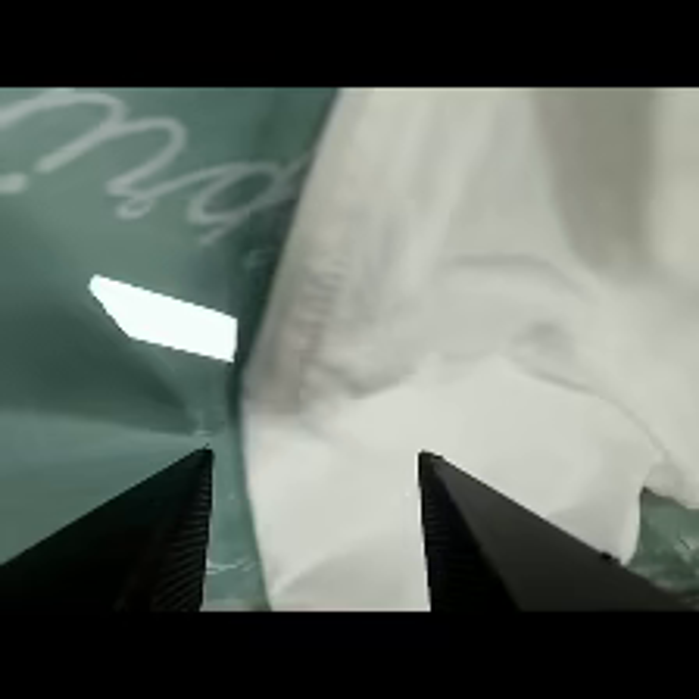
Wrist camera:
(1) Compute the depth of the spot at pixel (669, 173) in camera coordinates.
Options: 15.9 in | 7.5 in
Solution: 7.5 in
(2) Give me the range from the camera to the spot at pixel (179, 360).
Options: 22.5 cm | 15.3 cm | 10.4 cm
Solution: 15.3 cm
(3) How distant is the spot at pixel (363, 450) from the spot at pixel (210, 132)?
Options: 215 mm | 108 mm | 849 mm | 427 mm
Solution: 108 mm
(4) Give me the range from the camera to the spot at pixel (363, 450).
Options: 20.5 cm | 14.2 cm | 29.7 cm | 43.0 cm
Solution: 20.5 cm
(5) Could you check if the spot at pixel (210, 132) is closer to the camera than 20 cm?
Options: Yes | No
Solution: Yes
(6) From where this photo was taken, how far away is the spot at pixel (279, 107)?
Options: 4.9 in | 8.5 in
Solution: 4.9 in
